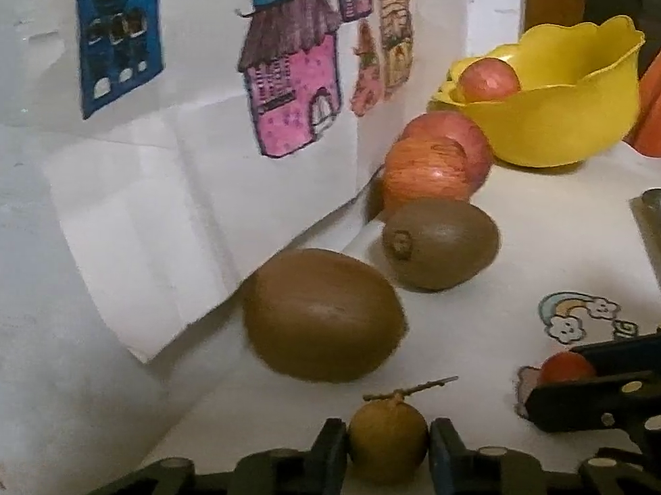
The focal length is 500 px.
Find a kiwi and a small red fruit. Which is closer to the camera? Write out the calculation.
Kiwi: at (436, 242), depth ≈ 24.5 cm
Small red fruit: at (564, 367), depth ≈ 18.2 cm
Depths: 18.2 < 24.5
Closer to the camera: small red fruit
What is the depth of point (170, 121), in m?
0.147
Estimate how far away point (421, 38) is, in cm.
37.0
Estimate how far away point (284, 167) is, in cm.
21.2
